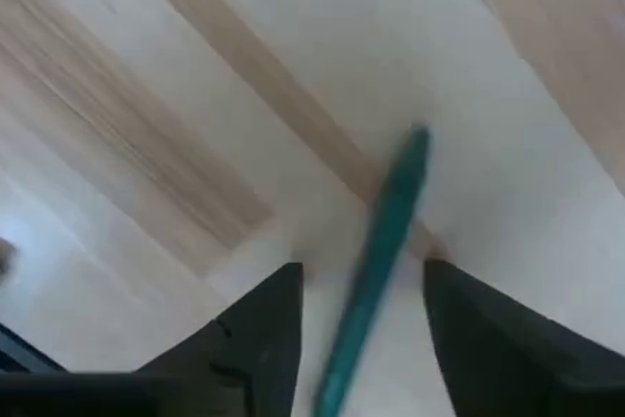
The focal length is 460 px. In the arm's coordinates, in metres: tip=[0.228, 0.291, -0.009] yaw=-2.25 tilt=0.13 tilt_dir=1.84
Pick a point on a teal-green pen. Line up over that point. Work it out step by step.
Teal-green pen: pixel (374, 277)
Spot straight below the gripper: (366, 276)
Error right in the image ≈ 0.001 m
Error up in the image ≈ 0.000 m
Image right, in the arm's axes = (cos(yaw), sin(yaw)) = (cos(-2.25), sin(-2.25)) = (-0.628, -0.778)
Image up, in the arm's axes = (-sin(yaw), cos(yaw)) = (0.778, -0.628)
Move = error right × image right + error up × image up = 0.001 × (-0.628, -0.778) + 0.000 × (0.778, -0.628) = (-0.001, -0.001) m
Goal = tip + move = (0.228, 0.291) + (-0.001, -0.001) = (0.227, 0.290) m
Length of the move = √((-0.001)² + (-0.001)²) = 0.001 m
Lined up before the move (within 0.02 m)? 0.001 < 0.02, so yes
